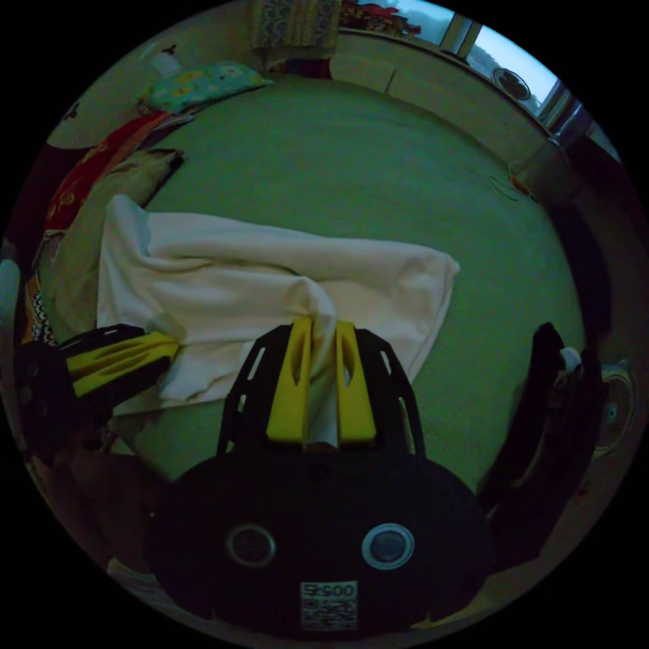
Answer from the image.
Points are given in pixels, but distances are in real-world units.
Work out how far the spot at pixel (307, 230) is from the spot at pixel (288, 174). 15.2 centimetres.
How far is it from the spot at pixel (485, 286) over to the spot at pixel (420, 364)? 23.6 centimetres.
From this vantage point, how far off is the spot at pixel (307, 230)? 27.6 centimetres.
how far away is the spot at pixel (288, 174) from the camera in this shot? 29.1 centimetres.
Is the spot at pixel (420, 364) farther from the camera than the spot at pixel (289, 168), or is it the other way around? The spot at pixel (289, 168).
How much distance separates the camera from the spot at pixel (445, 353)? 25.6 centimetres.
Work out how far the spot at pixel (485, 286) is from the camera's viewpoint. 29.4 centimetres.
